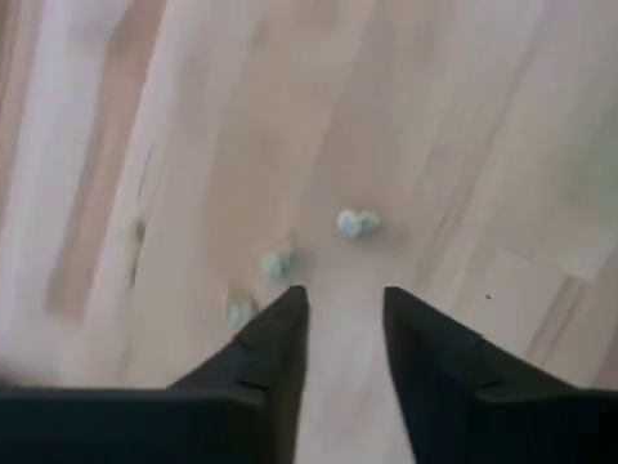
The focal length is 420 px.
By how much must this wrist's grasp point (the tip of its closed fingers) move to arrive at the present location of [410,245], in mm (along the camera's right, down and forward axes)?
(34, -14, 78)

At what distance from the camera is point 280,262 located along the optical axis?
197mm

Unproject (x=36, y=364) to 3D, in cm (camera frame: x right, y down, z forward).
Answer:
(-15.0, 7.3, 22.9)

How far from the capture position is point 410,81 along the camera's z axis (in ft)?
0.573

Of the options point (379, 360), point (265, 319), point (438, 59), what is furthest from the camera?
point (379, 360)

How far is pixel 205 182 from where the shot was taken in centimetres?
19.6

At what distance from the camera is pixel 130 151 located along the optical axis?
19.8 centimetres

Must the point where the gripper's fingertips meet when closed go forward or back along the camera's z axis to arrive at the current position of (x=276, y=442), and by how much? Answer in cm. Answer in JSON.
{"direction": "back", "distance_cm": 4.9}

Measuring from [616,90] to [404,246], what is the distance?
104 millimetres

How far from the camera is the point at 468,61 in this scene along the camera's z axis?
170 mm

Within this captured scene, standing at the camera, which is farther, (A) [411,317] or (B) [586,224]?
(B) [586,224]

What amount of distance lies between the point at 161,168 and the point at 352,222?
0.093 meters

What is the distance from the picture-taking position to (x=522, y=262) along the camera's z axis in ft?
0.594

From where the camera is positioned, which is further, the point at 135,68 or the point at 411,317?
the point at 135,68

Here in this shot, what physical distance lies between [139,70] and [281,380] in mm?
176

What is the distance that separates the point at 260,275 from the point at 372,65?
0.107m

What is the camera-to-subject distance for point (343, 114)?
0.181 m

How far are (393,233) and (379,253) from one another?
0.011m

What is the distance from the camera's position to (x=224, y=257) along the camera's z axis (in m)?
0.201

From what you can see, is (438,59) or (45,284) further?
(45,284)

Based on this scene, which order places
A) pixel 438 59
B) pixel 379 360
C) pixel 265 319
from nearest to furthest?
pixel 265 319 → pixel 438 59 → pixel 379 360

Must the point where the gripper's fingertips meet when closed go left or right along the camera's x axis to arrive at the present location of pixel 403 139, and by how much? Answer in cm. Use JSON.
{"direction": "right", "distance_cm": 3.0}

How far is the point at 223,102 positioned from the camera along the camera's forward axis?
0.188 m

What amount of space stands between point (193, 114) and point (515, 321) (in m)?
0.174

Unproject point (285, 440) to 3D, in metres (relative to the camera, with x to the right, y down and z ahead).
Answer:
(-0.004, 0.035, 0.069)

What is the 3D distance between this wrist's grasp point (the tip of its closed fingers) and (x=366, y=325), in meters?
0.092

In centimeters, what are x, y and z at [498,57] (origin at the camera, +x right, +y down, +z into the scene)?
(7.7, -7.1, 16.8)
